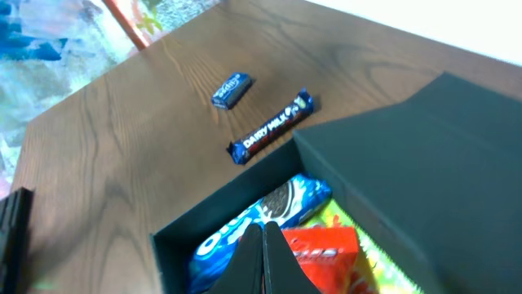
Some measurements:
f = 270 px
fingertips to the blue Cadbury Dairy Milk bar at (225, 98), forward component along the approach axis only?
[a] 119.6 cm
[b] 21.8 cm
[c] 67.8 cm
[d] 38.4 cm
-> [d]
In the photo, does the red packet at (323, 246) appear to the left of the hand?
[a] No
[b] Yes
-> [a]
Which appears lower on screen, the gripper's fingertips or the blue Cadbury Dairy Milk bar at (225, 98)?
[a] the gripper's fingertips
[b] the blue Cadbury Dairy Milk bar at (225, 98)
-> [a]
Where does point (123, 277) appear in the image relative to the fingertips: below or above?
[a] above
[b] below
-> [b]
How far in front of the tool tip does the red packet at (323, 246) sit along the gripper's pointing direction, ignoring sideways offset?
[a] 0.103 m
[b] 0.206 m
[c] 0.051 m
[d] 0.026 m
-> [a]
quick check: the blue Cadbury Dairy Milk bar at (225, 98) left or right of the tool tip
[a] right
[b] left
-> [b]
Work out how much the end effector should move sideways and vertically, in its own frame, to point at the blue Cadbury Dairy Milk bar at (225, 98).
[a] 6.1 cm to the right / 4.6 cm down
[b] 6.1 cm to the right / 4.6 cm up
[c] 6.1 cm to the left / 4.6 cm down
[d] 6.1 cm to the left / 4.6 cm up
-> [c]
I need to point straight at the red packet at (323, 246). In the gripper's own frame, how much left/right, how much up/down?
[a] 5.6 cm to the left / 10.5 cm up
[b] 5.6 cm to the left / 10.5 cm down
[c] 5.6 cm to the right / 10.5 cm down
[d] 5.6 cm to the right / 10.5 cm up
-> [c]
